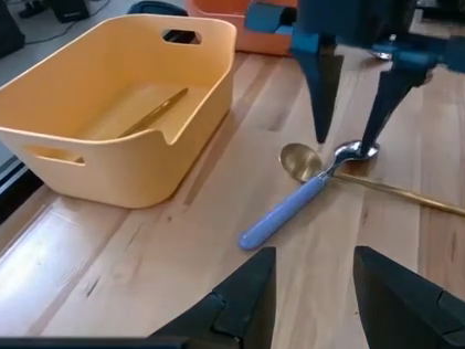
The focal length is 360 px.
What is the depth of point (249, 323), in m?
0.062
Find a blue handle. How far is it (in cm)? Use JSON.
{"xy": [262, 231], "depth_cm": 26.3}
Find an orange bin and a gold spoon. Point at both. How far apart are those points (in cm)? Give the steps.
Orange bin: pixel (63, 115), depth ~ 32.5 cm
Gold spoon: pixel (300, 161), depth ~ 31.4 cm
Offset across the image ~ 22.1 cm
Depth offset = 32.5 - 31.4 = 1.1 cm
Total distance = sqrt(offset across the image**2 + depth offset**2) = sqrt(22.1**2 + 1.1**2) = 22.1 cm
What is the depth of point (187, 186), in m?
0.308
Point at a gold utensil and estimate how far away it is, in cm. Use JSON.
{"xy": [146, 120], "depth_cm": 36.2}
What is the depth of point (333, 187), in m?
0.302
